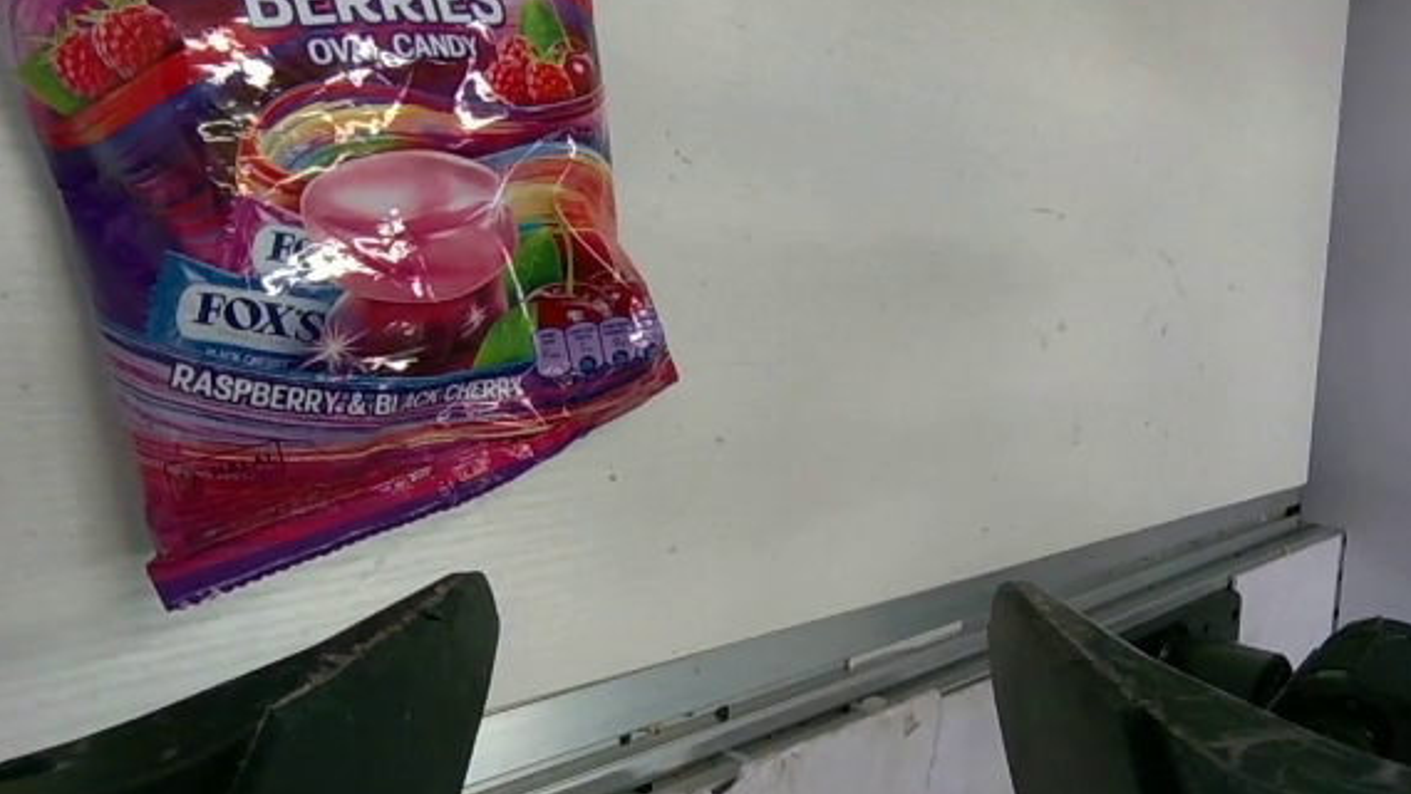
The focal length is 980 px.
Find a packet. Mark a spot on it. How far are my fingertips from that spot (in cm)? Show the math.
Where the fingertips would meet: at (737, 600), depth ≈ 14.9 cm
Packet: at (313, 102), depth ≈ 18.9 cm
Ahead = object depth − fingertip depth = 18.9 − 14.9 = 4.0 cm
Right of the fingertips ≈ -8.4 cm
Down from the fingertips ≈ -9.3 cm
Straight-line distance = √(ahead² + right² + down²) = √(4.0² + (-8.4)² + (-9.3)²) = 13.2 cm
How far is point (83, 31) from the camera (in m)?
0.170
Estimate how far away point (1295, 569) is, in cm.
68.1
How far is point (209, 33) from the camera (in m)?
0.178
